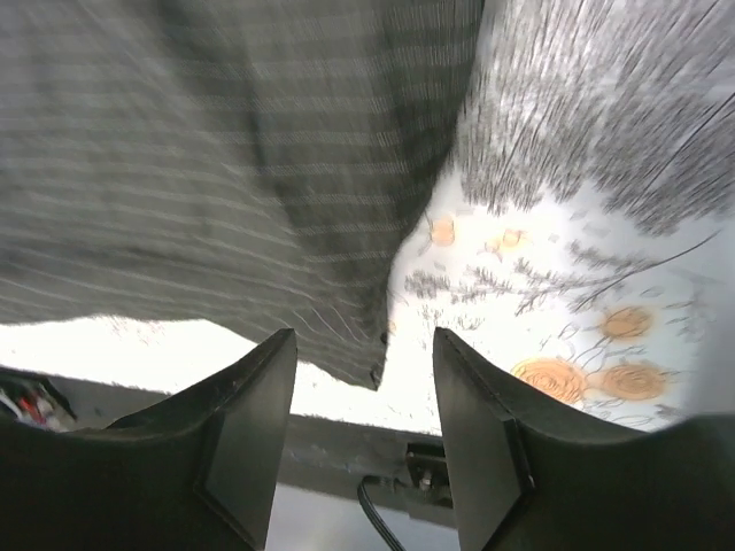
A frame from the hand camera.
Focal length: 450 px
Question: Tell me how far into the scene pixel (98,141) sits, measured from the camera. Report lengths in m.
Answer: 0.238 m.

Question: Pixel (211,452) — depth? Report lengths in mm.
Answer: It's about 70 mm away.

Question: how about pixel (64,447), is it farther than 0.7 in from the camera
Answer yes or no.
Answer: yes

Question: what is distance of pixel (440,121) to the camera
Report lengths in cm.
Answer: Roughly 15.8 cm from the viewpoint.

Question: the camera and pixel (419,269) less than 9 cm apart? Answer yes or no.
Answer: no

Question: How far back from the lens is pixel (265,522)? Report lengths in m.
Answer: It's about 0.108 m away.

